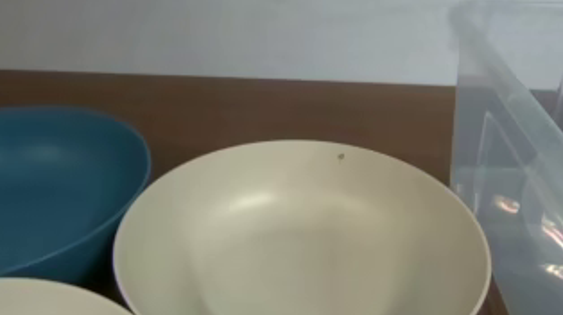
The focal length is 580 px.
From the look of it, point x=425, y=81 is 616 mm from the camera.
The distance between the lens and point x=305, y=260 is 369 mm.
For point x=316, y=76 versus point x=190, y=144, the deeper object is point x=316, y=76.
As for point x=413, y=158 and point x=441, y=283, the farther away is point x=413, y=158.
